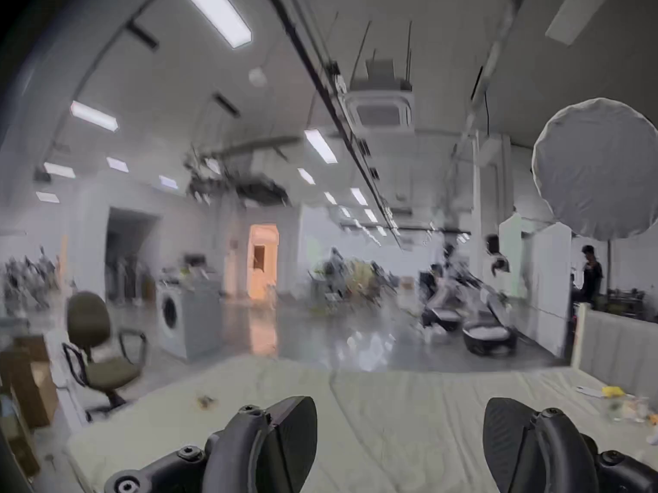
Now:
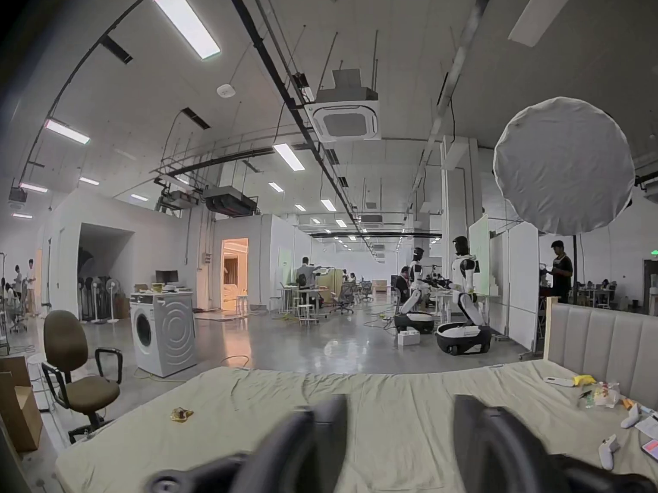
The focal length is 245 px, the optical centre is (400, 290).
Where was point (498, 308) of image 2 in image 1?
[526, 311]
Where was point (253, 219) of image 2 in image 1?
[283, 207]
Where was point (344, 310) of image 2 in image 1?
[370, 303]
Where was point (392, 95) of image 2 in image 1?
[426, 87]
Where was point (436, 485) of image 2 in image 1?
[465, 491]
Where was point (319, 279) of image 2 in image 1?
[347, 270]
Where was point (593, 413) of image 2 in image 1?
[620, 426]
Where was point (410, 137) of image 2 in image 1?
[443, 132]
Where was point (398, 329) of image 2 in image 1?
[424, 325]
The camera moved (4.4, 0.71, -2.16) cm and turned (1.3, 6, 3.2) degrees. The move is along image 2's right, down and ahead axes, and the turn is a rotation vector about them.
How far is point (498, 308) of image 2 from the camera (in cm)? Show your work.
Match in image 1: (526, 311)
Lens distortion: too large to triangulate
Depth ≈ 418.4 cm
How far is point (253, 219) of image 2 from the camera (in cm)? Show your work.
Match in image 1: (283, 207)
Lens distortion: too large to triangulate
Depth ≈ 661.1 cm
